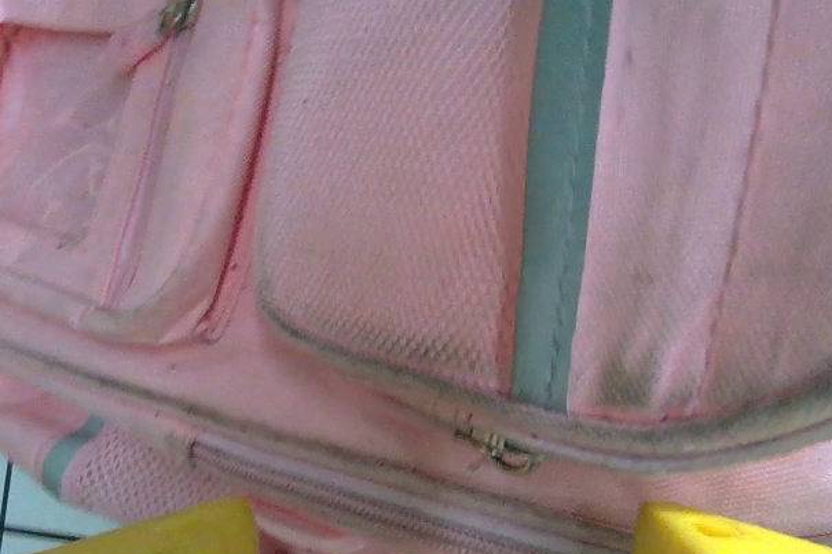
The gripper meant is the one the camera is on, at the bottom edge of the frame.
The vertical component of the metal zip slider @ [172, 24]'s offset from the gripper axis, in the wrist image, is 3 inches up.
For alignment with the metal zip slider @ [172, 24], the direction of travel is left.
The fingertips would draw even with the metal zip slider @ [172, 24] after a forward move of 5 inches.
